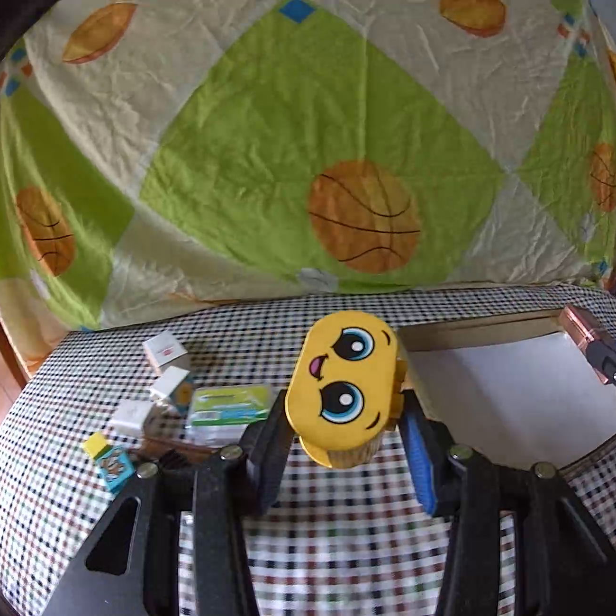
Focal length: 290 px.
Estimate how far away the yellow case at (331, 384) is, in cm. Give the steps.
True span: about 4.3 cm
Edge pixels: (293, 372), (401, 407)
Apparent span = sqrt((401 - 293)^2 + (407 - 372)^2) = 114 px
Distance = focal length * true span / apparent span = 290 * 4.3 / 114 = 10.9 cm
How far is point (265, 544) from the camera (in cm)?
15.1
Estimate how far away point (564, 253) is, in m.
0.447
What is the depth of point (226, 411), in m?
0.225
